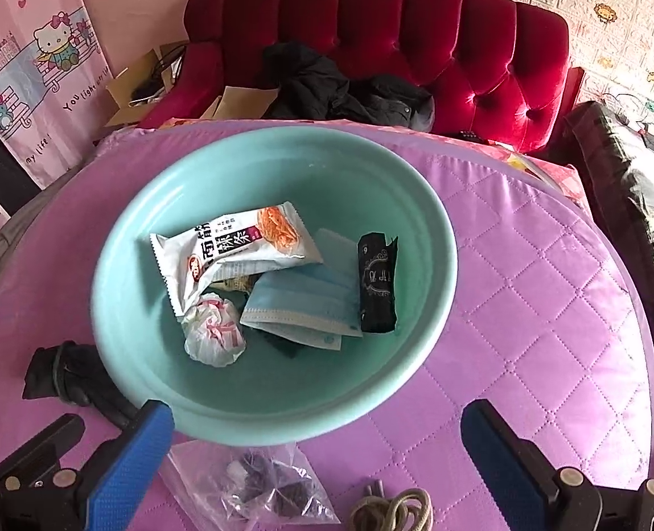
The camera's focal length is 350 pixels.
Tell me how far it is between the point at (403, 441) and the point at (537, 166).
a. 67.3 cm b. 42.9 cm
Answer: b.
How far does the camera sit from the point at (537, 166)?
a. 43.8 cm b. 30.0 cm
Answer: a.
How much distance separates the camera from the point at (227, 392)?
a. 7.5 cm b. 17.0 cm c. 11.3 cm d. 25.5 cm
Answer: d.
